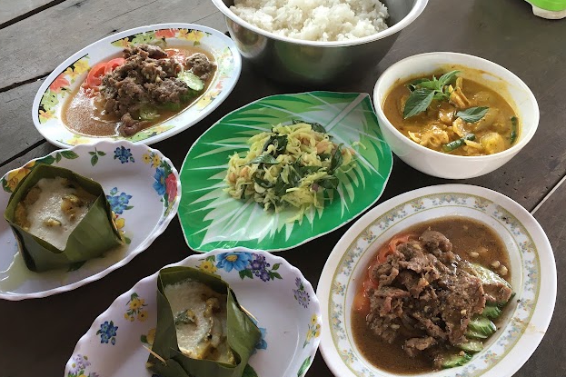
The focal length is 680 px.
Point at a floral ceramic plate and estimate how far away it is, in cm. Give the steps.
Pixel: (497, 346)
Endpoints: (330, 366), (544, 235)
Apparent size = sqrt((544 - 330)^2 + (366 - 235)^2) = 251 px
True size: about 22.2 cm
Depth = focal length * true size / apparent size = 680 * 22.2 / 251 = 60.1 cm
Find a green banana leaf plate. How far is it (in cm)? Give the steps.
Pixel: (251, 217)
Endpoints: (178, 215), (380, 132)
Apparent size = sqrt((380 - 178)^2 + (215 - 132)^2) = 218 px
True size: about 22.3 cm
Depth = focal length * true size / apparent size = 680 * 22.3 / 218 = 69.6 cm
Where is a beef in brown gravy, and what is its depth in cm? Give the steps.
Pixel: (431, 292)
Endpoints: (371, 362), (487, 227)
Apparent size = sqrt((487 - 371)^2 + (362 - 227)^2) = 178 px
True size: about 15.7 cm
Depth = focal length * true size / apparent size = 680 * 15.7 / 178 = 60.0 cm
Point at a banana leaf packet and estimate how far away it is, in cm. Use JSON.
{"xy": [193, 366], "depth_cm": 53.8}
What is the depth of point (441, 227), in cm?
66.2
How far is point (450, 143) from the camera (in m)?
0.705
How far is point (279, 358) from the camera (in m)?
0.576
